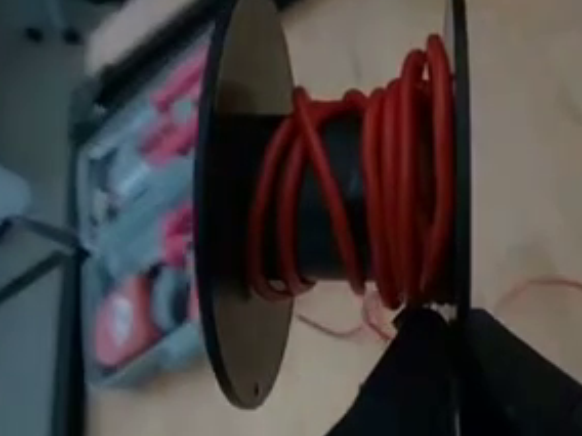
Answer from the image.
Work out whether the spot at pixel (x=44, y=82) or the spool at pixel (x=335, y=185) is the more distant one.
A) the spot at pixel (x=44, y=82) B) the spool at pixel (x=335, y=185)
A
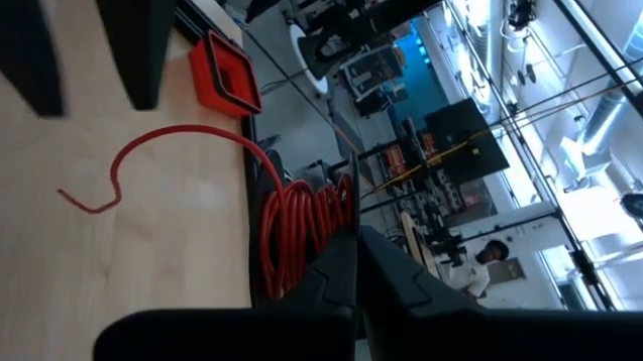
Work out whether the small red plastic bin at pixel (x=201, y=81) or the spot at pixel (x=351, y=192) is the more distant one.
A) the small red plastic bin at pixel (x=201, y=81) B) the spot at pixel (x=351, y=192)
A
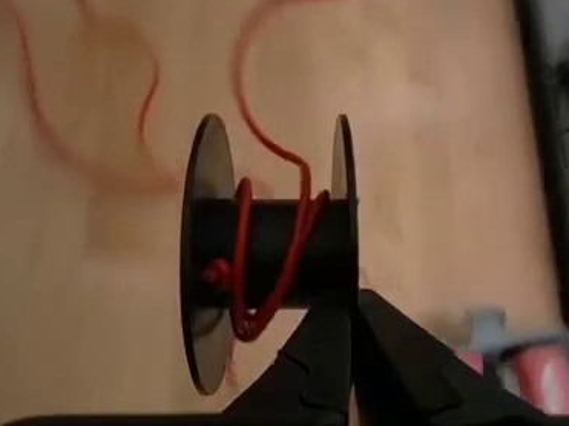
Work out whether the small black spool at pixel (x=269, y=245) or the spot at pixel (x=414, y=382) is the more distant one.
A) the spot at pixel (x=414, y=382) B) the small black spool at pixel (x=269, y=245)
B
